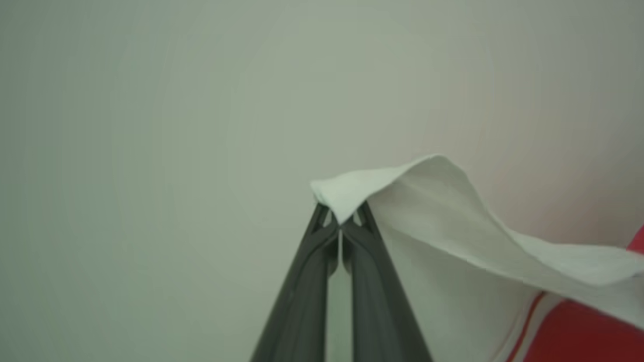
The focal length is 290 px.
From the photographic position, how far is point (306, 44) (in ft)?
1.059

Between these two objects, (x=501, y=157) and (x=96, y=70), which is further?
(x=501, y=157)

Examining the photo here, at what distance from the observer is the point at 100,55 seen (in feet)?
0.978

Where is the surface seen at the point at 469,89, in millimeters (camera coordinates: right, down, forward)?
(199, -123, 368)

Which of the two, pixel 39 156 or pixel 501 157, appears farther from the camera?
pixel 501 157

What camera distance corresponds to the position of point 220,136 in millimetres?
327

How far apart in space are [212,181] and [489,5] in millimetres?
412

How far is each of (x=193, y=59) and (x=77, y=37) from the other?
11.9cm

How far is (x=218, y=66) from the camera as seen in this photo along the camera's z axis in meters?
0.317

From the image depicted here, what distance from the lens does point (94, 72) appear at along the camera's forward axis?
299 millimetres

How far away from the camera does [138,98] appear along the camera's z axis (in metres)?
0.310

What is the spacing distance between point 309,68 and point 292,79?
2.4cm

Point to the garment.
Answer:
(441, 205)

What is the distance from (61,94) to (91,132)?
1.93 inches

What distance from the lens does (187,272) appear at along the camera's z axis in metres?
0.353

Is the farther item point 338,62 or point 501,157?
point 501,157

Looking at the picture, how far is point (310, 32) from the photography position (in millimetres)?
322

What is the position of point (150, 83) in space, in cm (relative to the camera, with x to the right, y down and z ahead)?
(-18.7, -10.7, 30.9)
